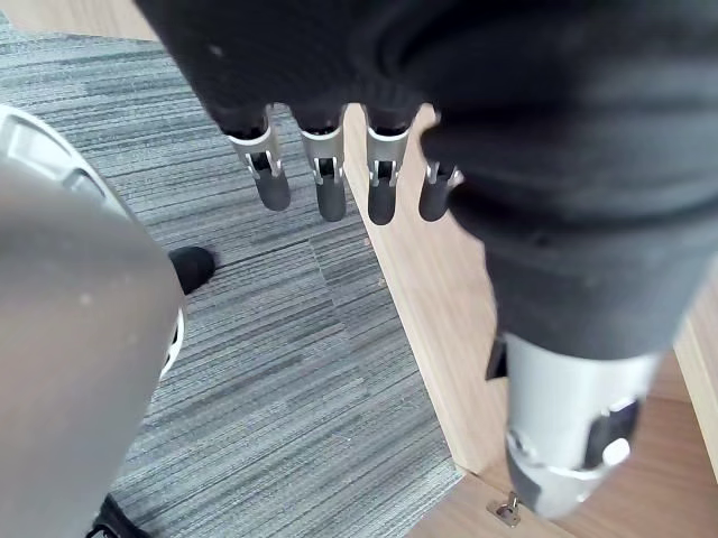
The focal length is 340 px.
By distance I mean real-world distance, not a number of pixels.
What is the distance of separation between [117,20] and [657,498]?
95.5 centimetres

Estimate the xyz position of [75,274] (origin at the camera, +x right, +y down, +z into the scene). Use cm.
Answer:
(-11.7, -0.2, 13.6)

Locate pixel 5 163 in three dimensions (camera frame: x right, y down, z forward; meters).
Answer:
(-0.168, -0.053, 0.155)

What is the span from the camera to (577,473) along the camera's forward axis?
64 millimetres

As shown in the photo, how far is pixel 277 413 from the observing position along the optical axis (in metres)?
0.563

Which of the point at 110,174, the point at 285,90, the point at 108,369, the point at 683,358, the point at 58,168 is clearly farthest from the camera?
the point at 110,174

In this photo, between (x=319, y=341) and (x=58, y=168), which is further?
(x=319, y=341)

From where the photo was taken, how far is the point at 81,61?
1.689ft

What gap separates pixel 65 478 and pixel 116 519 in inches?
19.12

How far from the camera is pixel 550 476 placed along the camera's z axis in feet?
0.222

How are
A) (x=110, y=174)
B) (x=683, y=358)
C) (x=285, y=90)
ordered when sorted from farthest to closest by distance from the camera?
(x=110, y=174) → (x=683, y=358) → (x=285, y=90)

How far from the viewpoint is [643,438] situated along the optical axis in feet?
1.710

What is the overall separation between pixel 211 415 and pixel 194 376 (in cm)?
6.6

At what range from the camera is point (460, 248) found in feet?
2.198

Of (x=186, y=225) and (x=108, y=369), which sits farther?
(x=186, y=225)

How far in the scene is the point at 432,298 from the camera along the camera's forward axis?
63.6 cm

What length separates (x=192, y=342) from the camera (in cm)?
52.7

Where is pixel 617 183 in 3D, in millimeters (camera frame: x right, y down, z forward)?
(29, -11, 40)

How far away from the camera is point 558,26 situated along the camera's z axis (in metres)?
0.037

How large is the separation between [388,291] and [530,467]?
59.7cm

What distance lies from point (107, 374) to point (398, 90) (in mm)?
153

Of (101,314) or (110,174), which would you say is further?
(110,174)

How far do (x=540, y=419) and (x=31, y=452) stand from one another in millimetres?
144
